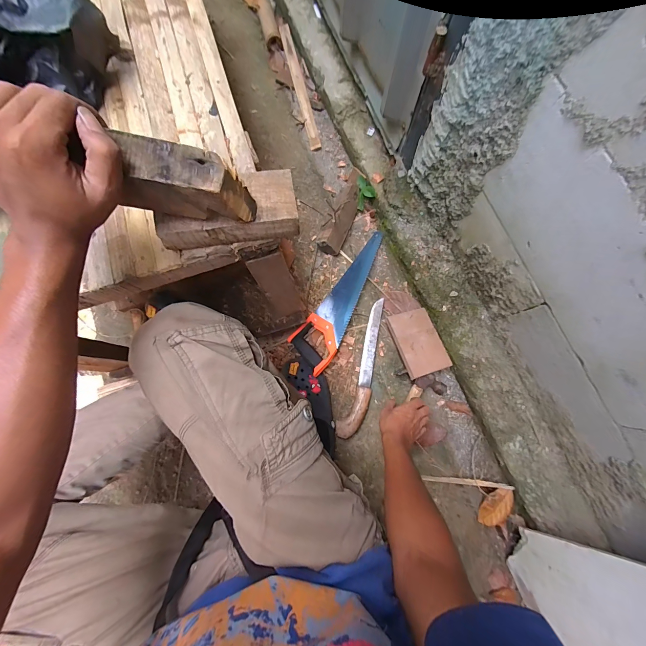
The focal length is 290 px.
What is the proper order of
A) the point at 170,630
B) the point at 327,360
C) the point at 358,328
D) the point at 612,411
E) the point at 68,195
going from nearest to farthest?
the point at 68,195
the point at 170,630
the point at 612,411
the point at 327,360
the point at 358,328

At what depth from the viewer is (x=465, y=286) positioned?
714mm

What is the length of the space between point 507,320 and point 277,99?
0.934 metres

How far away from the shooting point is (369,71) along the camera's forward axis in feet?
2.469

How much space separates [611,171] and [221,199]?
460mm

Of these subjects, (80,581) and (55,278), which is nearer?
(55,278)

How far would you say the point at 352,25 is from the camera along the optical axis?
75.3 cm

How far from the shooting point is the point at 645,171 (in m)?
0.329

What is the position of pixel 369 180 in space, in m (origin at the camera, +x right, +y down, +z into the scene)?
(0.129, -0.398, 0.820)

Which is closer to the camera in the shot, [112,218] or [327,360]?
[112,218]

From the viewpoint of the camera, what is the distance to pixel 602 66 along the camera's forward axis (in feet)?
1.086

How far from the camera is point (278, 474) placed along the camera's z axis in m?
0.332

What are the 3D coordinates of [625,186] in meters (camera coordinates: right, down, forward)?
(0.362, -0.164, 0.352)

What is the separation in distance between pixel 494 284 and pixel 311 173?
0.603 m

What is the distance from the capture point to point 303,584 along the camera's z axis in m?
0.296

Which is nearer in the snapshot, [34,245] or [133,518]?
[34,245]

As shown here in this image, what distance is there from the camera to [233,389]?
33.5 cm

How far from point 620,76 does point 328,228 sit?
0.554 meters

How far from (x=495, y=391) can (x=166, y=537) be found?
2.264ft

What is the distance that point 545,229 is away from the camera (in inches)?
18.70

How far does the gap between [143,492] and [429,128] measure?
1.045m

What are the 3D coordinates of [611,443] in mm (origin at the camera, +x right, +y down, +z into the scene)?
(496, 206, 505)

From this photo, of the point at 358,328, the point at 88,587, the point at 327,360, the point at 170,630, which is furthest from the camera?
the point at 358,328
